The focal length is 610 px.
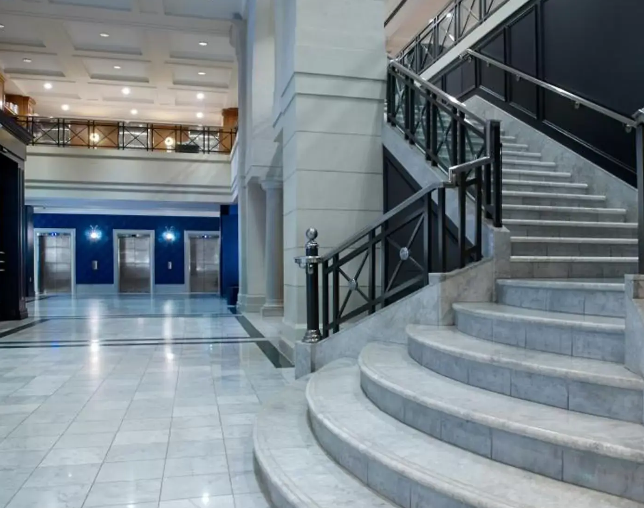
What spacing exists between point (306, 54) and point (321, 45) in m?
0.20

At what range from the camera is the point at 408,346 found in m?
3.87

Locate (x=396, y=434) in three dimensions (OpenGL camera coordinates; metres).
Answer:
(0.35, -0.83, -2.72)

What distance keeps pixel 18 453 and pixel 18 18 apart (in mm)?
12649

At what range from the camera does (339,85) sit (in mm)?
6934

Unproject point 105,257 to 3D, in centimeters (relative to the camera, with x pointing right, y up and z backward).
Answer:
(-799, -25, -2391)

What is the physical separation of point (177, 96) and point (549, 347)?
60.5 feet

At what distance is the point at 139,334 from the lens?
968 centimetres

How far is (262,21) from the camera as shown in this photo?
11.4m

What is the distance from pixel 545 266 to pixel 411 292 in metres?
1.10

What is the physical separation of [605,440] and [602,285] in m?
1.33

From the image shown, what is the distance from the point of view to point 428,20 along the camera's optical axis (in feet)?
51.4

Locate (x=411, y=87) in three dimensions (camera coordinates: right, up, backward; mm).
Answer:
(973, 1717, -6537)

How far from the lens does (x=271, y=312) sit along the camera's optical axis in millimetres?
10802

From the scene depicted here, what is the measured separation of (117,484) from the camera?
310cm

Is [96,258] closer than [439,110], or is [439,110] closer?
[439,110]

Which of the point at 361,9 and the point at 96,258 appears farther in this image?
the point at 96,258

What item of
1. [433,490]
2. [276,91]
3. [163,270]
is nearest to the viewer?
[433,490]

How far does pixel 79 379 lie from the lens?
6011 mm

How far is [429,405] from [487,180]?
2333 millimetres

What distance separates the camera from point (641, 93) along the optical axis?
5149 millimetres

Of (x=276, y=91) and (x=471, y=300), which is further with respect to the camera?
(x=276, y=91)

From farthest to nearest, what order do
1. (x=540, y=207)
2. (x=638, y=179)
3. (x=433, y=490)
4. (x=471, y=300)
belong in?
(x=540, y=207), (x=471, y=300), (x=638, y=179), (x=433, y=490)
